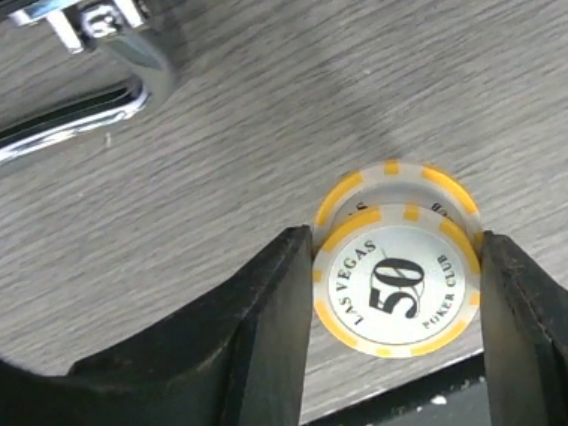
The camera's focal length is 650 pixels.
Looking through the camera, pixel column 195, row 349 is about 8.3cm away.
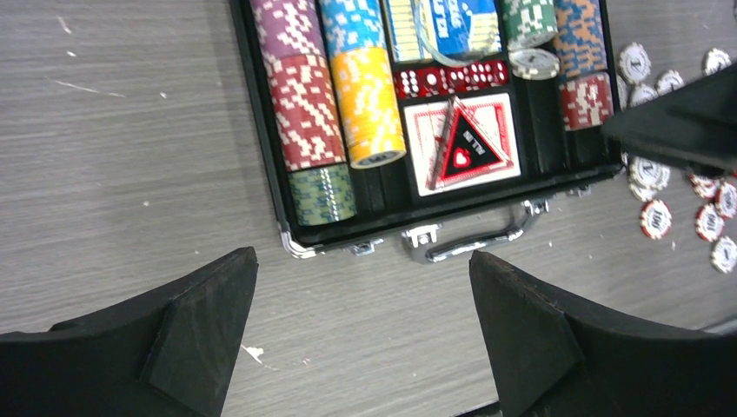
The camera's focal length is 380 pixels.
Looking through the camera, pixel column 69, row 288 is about 23.6cm away.
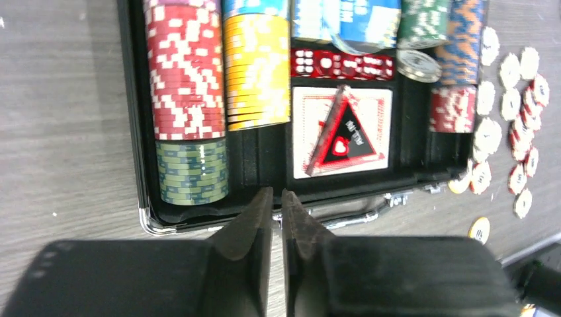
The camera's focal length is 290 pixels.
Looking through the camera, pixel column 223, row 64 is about 17.6cm away.
